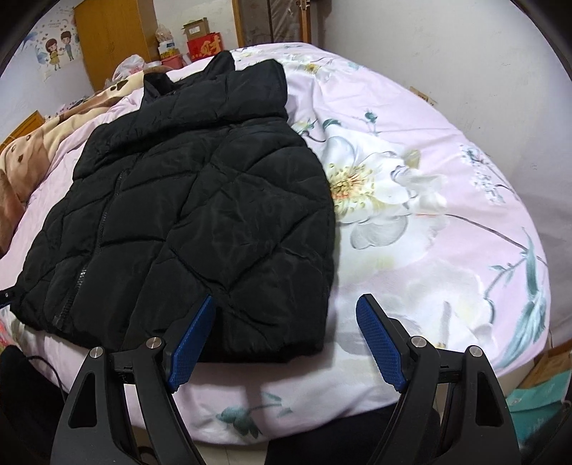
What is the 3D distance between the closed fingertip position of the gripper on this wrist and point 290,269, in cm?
1.9

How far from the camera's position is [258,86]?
0.29m

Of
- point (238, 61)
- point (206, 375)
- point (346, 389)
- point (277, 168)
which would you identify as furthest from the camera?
point (238, 61)

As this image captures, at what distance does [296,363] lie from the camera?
0.12 meters

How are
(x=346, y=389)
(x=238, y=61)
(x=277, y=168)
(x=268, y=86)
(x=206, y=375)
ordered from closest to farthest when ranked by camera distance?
1. (x=346, y=389)
2. (x=206, y=375)
3. (x=277, y=168)
4. (x=268, y=86)
5. (x=238, y=61)

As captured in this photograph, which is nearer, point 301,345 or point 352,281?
point 301,345

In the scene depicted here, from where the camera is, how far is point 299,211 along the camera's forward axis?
0.513 feet

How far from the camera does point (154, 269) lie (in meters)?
0.15

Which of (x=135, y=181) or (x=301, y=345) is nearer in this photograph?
(x=301, y=345)

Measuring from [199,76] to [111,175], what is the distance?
0.43 meters

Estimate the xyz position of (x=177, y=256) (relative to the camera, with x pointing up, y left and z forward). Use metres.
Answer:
(-0.012, 0.082, 0.154)

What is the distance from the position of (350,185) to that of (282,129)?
11.3 cm

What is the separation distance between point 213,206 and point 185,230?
3.1 centimetres

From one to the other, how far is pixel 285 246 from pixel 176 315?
86mm

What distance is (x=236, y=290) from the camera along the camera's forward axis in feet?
0.42

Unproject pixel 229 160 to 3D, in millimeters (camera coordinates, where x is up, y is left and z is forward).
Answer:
(82, 57, 212)

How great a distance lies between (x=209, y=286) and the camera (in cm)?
13.3

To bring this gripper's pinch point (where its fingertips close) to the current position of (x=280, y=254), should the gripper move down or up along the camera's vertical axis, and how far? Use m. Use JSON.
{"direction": "up", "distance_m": 0.027}

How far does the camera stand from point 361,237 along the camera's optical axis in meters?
0.15

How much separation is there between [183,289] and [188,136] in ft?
0.81

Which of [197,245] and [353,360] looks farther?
[197,245]

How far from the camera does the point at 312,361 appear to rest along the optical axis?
12.1 centimetres

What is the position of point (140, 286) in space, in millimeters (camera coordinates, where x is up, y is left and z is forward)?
(-37, 115, 146)

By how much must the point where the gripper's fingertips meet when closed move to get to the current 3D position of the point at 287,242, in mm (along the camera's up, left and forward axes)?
(35, -1, 13)

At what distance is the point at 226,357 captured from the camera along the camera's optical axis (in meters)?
0.12

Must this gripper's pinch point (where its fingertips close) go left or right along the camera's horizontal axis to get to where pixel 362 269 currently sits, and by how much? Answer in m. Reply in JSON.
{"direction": "right", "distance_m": 0.050}

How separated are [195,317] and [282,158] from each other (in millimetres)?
158
